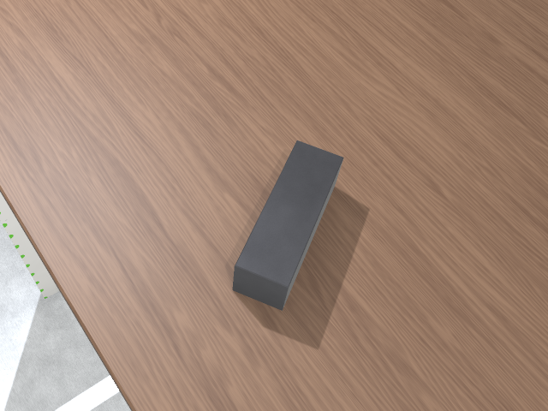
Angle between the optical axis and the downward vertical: 34°
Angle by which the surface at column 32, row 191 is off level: 0°
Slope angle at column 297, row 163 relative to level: 0°
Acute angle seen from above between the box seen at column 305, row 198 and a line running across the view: 68°
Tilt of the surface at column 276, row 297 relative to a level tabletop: 90°
